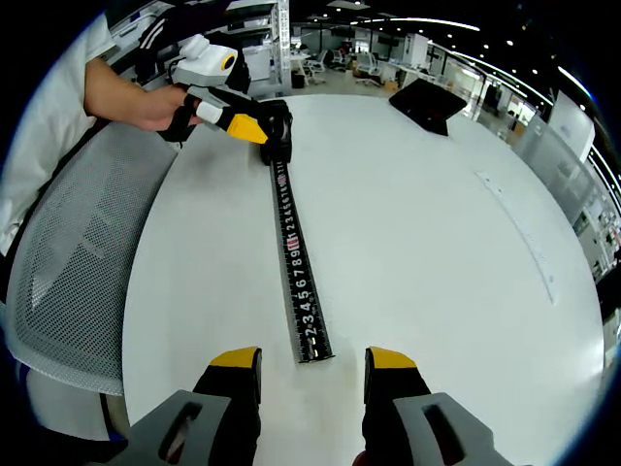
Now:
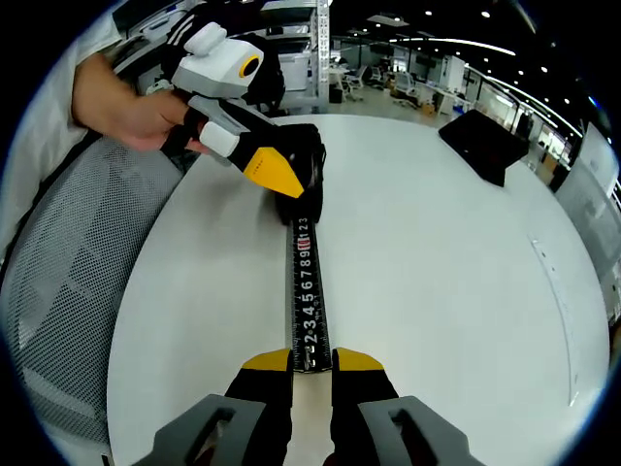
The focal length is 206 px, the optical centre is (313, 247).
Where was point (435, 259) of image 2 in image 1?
[379, 175]
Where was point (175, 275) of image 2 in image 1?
[189, 208]
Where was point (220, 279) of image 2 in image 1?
[226, 201]
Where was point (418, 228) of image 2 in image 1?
[365, 159]
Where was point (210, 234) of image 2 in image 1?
[213, 180]
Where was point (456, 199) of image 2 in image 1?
[399, 143]
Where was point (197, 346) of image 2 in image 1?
[213, 244]
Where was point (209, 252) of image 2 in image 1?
[215, 189]
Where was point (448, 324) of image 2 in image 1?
[396, 211]
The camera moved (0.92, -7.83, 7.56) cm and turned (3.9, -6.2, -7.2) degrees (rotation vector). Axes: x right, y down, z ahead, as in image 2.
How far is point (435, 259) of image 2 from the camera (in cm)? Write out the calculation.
Match in image 1: (379, 175)
Lens distortion: too large to triangulate
Depth ≈ 17.7 cm
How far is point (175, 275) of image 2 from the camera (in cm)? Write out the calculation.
Match in image 1: (189, 208)
Lens distortion: too large to triangulate
Depth ≈ 16.7 cm
